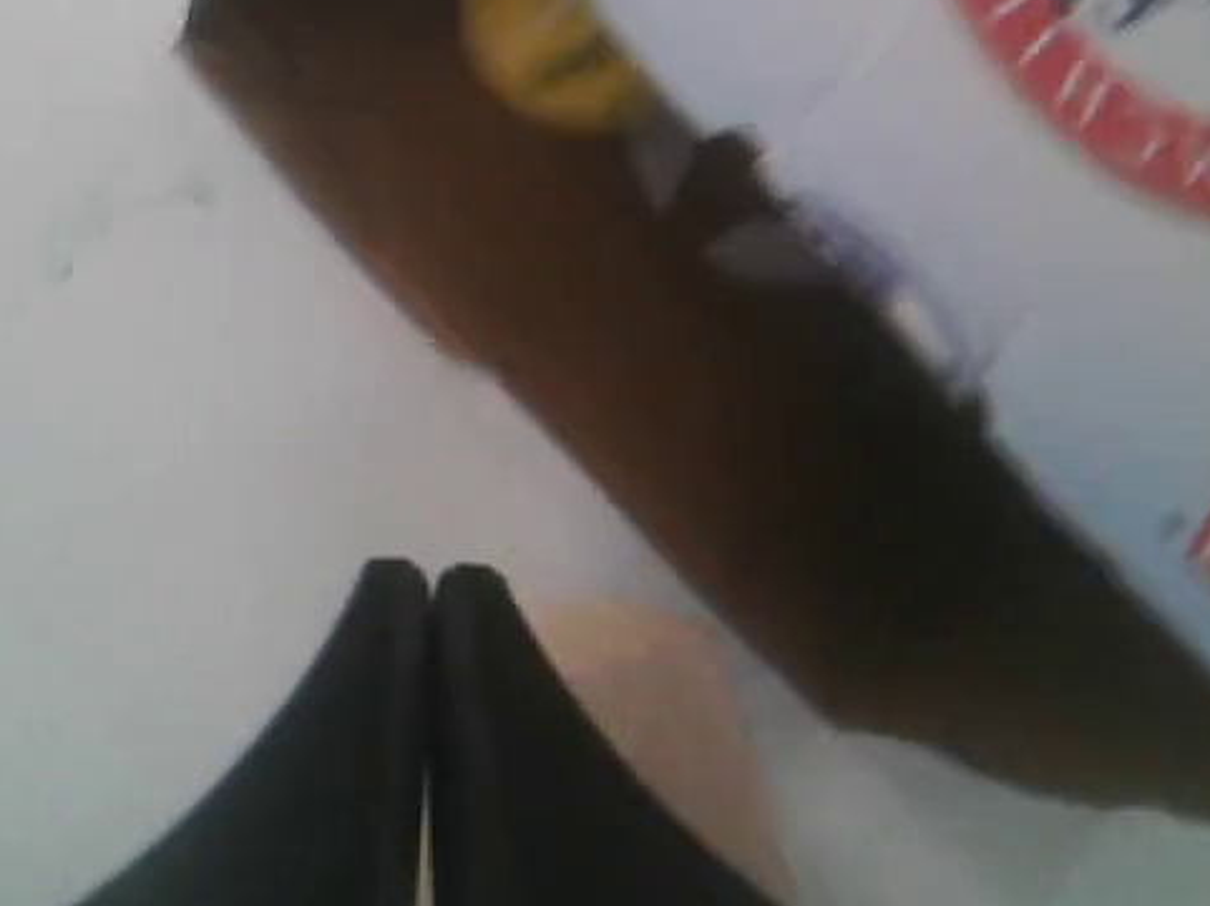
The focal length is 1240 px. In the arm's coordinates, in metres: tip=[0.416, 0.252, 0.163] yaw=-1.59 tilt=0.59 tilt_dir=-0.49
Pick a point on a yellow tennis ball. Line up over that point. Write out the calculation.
Yellow tennis ball: pixel (544, 54)
Going straight down, the gripper lands at: (203, 585)
Offset right in the picture ≈ 0.078 m
Offset up in the picture ≈ 0.130 m
Picture right, in the arm's axes = (cos(yaw), sin(yaw)) = (cos(-1.59), sin(-1.59)) = (-0.019, -1.000)
Picture up, in the arm's axes = (-sin(yaw), cos(yaw)) = (1.000, -0.019)
Move = offset right · picture right + offset up · picture up = 0.078 · (-0.019, -1.000) + 0.130 · (1.000, -0.019) = (0.129, -0.080) m
Target = tip + move = (0.416, 0.252) + (0.129, -0.080) = (0.545, 0.172) m
Distance to move = √(0.129² + (-0.080)²) = 0.152 m
Lined up to begin with (within 0.02 m)? 0.152 ≥ 0.02, so no
